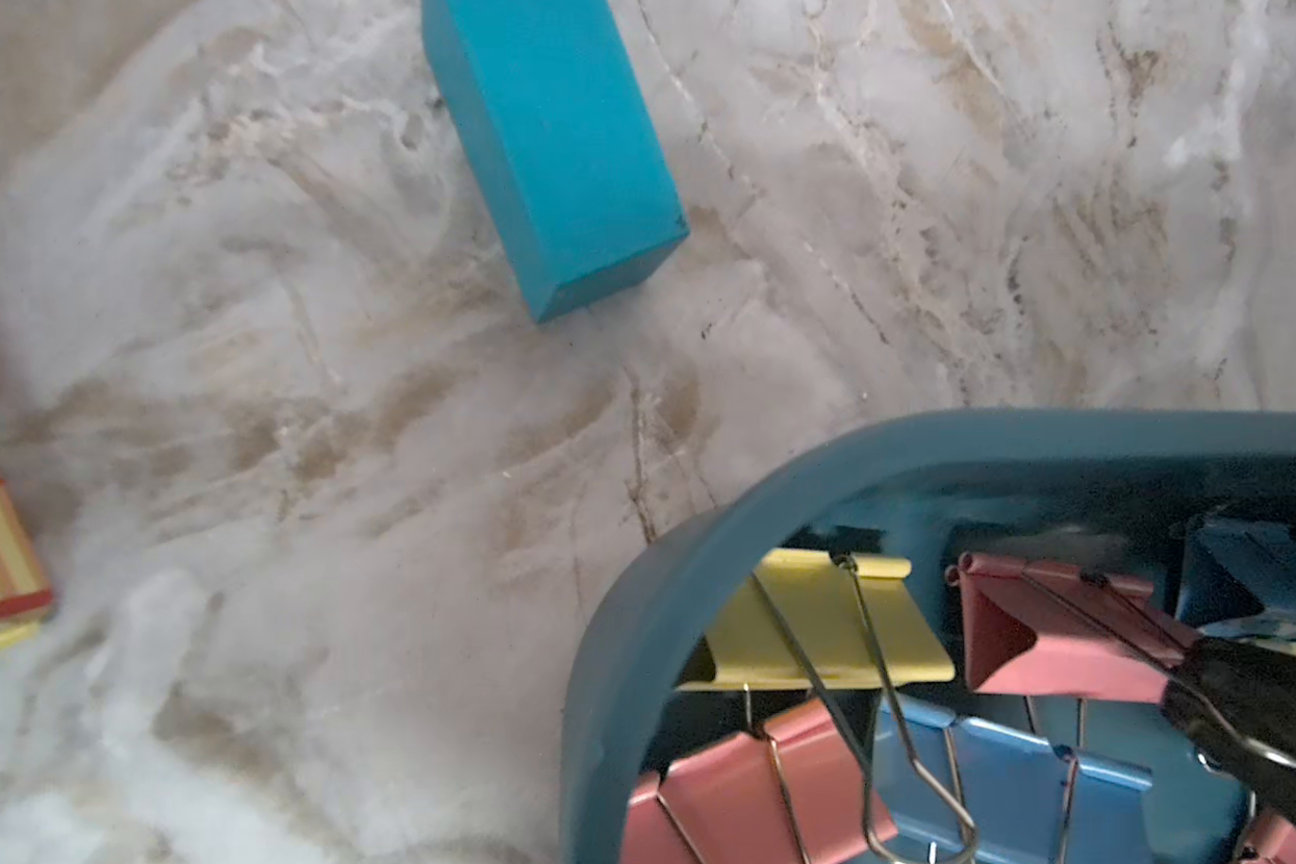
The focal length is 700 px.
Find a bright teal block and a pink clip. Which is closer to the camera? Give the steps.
Bright teal block: pixel (525, 51), depth: about 10.6 cm
Pink clip: pixel (1038, 650), depth: about 13.5 cm
Depths: 10.6 < 13.5
Answer: bright teal block
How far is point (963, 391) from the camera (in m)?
0.158
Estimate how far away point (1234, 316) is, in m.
0.179
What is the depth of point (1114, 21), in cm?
16.5
